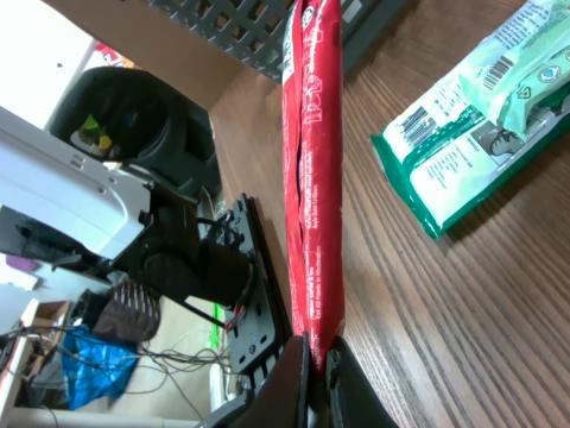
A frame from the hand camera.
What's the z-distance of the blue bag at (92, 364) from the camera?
254.3cm
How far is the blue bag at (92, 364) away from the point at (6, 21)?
202.5cm
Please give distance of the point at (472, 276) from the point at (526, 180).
7.9cm
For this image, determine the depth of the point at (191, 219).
38.4cm
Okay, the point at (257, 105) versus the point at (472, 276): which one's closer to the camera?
The point at (472, 276)
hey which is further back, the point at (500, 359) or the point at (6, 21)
The point at (6, 21)
